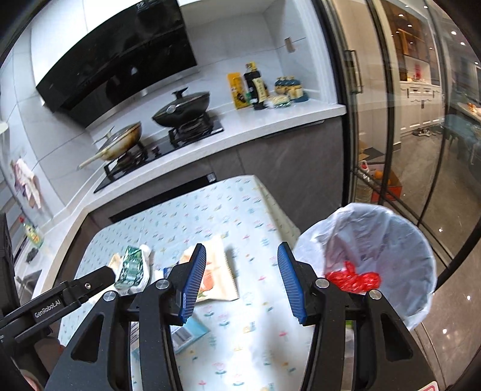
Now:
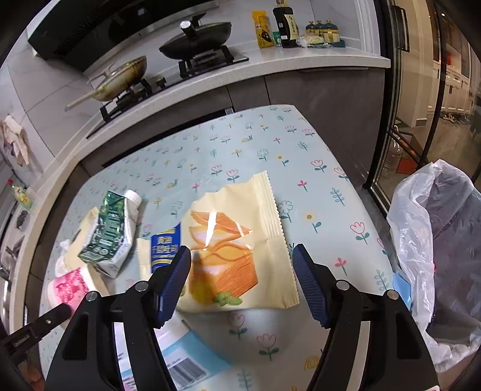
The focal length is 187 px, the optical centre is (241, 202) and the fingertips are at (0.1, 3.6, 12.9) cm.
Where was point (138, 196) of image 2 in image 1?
[148, 248]
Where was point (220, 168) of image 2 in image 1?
[200, 229]
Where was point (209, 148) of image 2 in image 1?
[194, 214]
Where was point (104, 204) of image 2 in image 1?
[126, 254]
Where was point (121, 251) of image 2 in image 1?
[143, 281]
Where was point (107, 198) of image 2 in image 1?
[128, 250]
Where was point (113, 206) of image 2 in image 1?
[133, 255]
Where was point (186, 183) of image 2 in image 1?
[180, 239]
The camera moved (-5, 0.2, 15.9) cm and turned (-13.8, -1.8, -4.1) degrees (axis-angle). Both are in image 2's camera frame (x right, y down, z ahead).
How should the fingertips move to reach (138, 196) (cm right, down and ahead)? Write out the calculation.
Match in image 1: (148, 248)
Lens distortion: too large to triangulate
Estimated depth ≈ 24.7 cm
Right of the camera ≈ -15.4 cm
Down from the camera ≈ -0.8 cm
From the fingertips = (right, down, depth) - fingertips = (-15.4, -0.8, 24.7) - (0.1, 3.6, 12.9) = (-15.5, -4.4, 11.8) cm
Is that point where the fingertips would close? no
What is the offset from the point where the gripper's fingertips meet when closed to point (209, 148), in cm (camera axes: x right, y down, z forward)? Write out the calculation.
Match in image 1: (194, 214)
Lens distortion: too large to triangulate
Estimated depth ≈ 30.0 cm
Right of the camera ≈ -5.3 cm
Down from the camera ≈ -9.0 cm
From the fingertips = (right, down, depth) - fingertips = (-5.3, -9.0, 30.0) - (0.1, 3.6, 12.9) = (-5.4, -12.6, 17.1) cm
Is that point where the fingertips would close? no
